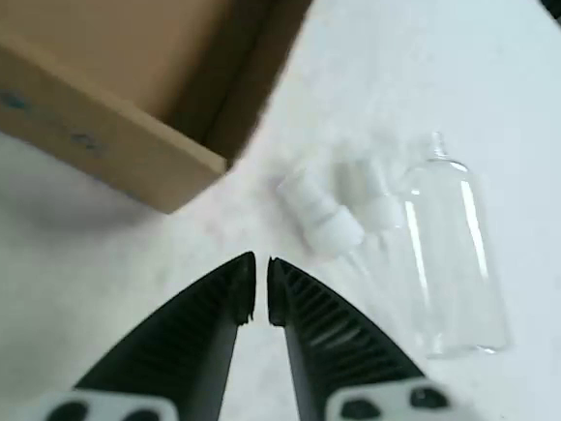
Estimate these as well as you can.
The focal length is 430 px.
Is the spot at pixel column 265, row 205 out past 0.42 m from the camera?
No.
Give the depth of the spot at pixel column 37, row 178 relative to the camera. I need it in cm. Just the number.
17.5
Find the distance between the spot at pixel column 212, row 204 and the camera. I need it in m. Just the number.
0.206
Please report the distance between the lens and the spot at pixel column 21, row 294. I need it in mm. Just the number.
162
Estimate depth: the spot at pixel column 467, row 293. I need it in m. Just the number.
0.256
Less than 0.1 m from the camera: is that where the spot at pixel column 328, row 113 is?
No.
